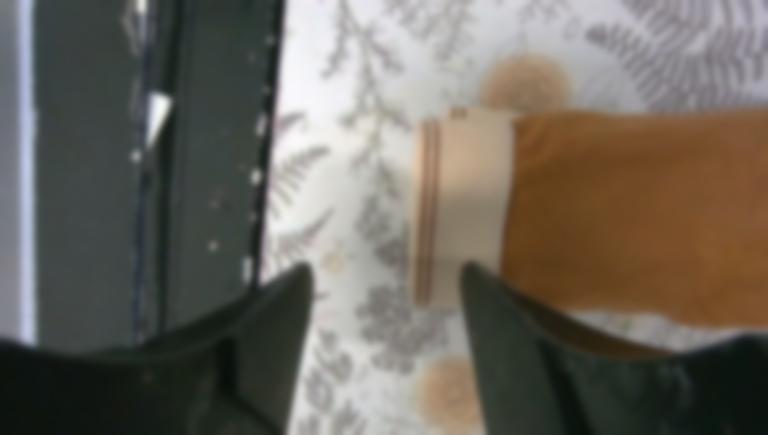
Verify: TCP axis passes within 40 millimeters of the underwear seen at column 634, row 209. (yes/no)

No

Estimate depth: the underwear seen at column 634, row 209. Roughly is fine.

152 millimeters

